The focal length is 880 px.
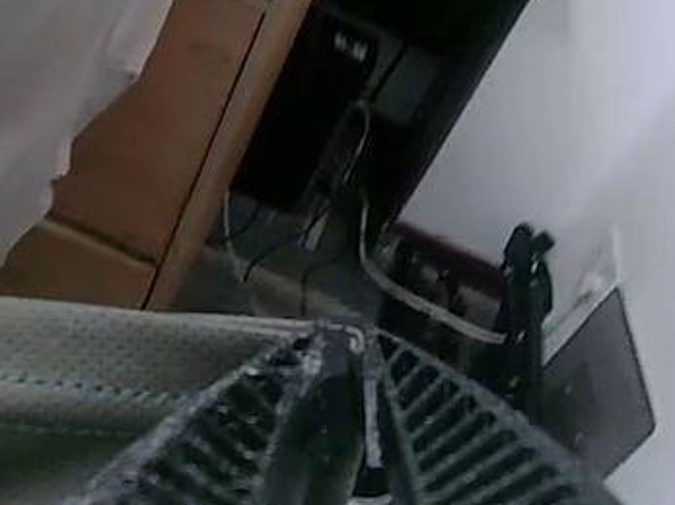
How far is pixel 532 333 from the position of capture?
3.900ft

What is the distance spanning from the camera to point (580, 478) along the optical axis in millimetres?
96

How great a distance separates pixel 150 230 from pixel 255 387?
2.500 ft

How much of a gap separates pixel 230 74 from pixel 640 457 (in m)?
0.54

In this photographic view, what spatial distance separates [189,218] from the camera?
2.776 feet

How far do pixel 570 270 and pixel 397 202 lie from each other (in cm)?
27.9

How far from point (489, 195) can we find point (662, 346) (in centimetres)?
43.8

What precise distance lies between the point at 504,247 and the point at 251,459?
123.0 cm

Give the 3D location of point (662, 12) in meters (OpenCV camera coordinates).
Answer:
(0.389, -0.287, 1.024)

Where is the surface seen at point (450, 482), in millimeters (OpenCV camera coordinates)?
(12, 25, 98)

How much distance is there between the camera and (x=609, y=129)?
3.725 ft

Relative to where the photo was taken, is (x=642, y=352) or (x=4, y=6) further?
(x=642, y=352)

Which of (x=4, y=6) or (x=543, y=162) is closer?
(x=4, y=6)

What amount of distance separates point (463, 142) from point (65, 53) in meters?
0.74

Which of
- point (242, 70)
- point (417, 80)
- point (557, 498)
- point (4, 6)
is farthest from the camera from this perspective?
point (417, 80)

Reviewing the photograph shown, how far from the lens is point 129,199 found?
2.750 feet

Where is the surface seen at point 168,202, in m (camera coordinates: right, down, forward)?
(-0.157, -0.047, 0.834)

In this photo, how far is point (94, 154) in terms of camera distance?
2.656ft

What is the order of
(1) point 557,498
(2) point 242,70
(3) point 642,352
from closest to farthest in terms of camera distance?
(1) point 557,498 → (2) point 242,70 → (3) point 642,352

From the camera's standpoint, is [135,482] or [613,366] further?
[613,366]

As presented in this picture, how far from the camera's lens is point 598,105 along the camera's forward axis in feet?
3.71

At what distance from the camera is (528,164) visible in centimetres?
122.9

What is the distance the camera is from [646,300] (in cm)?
95.6
